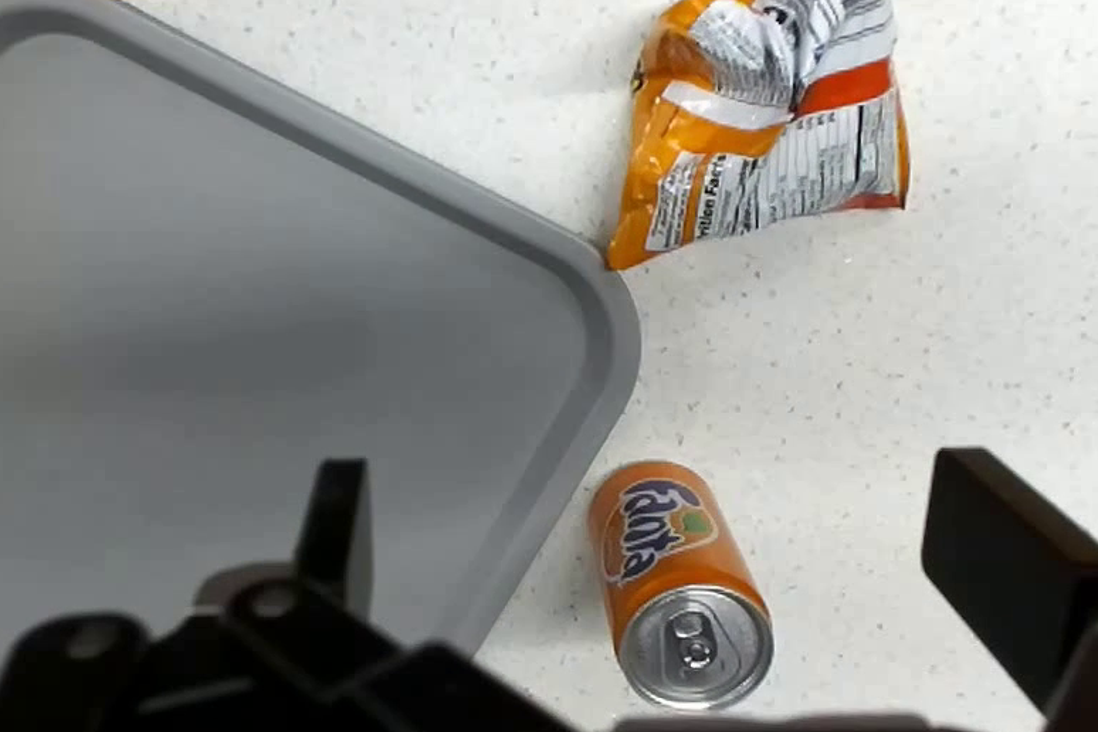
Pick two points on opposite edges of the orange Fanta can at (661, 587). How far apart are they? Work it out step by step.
True span ≈ 5.2 cm
Edges: (605, 599), (748, 571)
Apparent span = √((748 - 605)² + (599 - 571)²) = 146 px
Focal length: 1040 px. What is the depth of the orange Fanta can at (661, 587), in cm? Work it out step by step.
Depth = focal length · true span / apparent span = 1040 · 5.2 / 146 = 37.0 cm
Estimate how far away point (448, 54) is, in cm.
39.7
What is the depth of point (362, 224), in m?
0.419
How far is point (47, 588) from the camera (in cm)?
48.0
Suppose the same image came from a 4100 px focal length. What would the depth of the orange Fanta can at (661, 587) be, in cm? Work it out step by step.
Depth = focal length · true span / apparent span = 4100 · 5.2 / 146 = 146.0 cm
